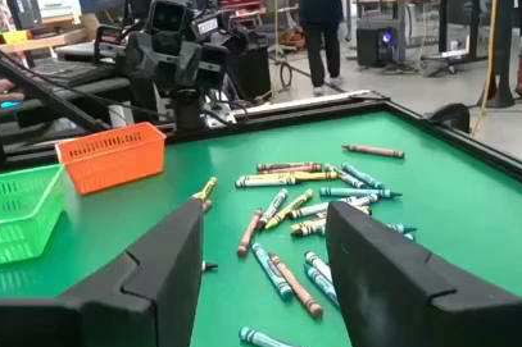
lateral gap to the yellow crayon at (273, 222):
right 4 cm
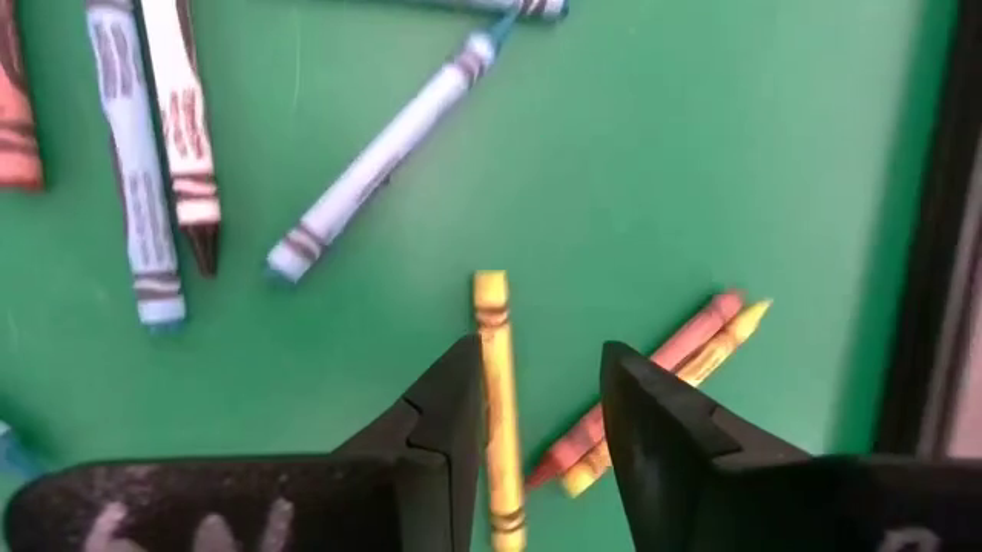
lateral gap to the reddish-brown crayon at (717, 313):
right 5 cm
